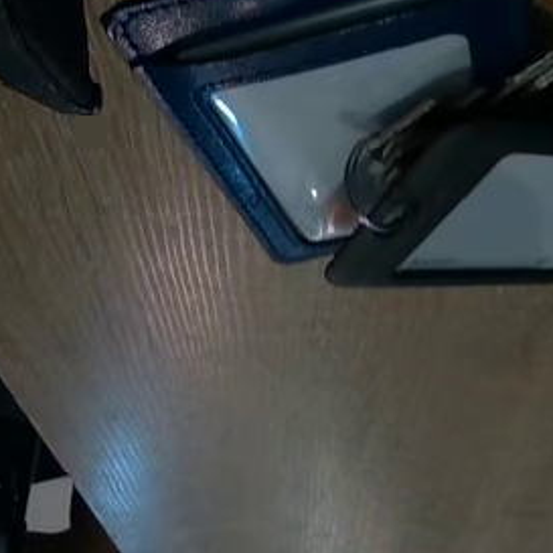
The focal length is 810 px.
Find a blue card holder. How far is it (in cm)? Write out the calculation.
Location: (280, 67)
Opposite edges: (189, 138), (525, 54)
Size in the image = sqrt((525 - 189)^2 + (138 - 54)^2) = 346 px
Physical size: about 6.2 cm
Depth = focal length * physical size / size in the image = 810 * 6.2 / 346 = 14.5 cm
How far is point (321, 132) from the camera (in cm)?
15.3
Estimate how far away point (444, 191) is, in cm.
16.5
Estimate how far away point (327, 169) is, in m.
0.162
